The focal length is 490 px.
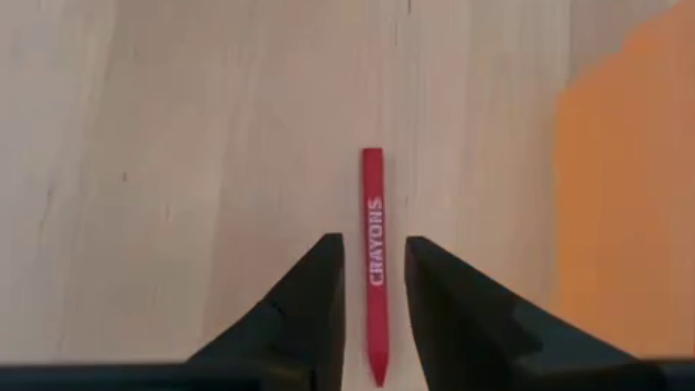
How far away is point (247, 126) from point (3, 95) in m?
0.087

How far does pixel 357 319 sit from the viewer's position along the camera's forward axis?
0.185m

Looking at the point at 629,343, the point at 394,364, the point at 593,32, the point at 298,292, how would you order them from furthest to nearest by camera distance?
the point at 593,32, the point at 394,364, the point at 629,343, the point at 298,292

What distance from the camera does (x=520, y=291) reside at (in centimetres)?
19.8

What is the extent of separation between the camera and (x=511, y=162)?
0.664 ft

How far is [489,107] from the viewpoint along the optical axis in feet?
0.665

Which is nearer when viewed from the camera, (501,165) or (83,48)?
(83,48)

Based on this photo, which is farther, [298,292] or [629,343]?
[629,343]

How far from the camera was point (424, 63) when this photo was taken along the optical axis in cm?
19.9

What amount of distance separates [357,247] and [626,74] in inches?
4.46

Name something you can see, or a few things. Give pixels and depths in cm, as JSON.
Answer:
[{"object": "red crayon", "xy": [373, 208], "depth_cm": 18.8}]

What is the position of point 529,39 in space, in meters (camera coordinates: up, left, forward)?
(0.067, -0.078, 0.209)

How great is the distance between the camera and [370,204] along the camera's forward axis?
0.188 metres

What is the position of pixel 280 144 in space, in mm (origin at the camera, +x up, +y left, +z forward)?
(20, 26, 186)

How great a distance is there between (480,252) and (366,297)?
0.163 ft

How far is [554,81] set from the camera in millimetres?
209

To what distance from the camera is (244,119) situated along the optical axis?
18.4 centimetres

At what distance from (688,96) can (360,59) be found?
15.1 cm
